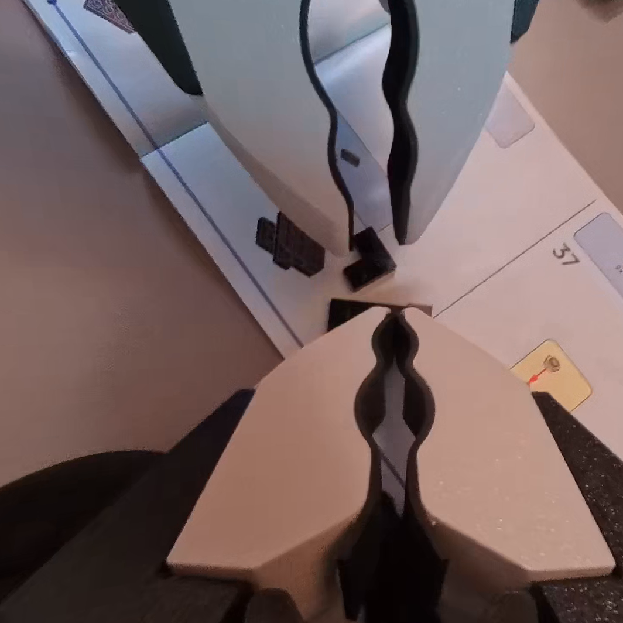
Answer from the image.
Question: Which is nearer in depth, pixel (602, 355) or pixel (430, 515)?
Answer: Pixel (430, 515).

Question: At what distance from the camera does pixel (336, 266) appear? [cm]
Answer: 15.9 cm.

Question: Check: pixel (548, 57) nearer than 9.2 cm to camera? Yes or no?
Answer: No.

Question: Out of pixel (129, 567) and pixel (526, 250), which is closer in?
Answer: Pixel (129, 567).

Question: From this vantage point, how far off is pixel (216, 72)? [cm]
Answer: 9.9 cm.

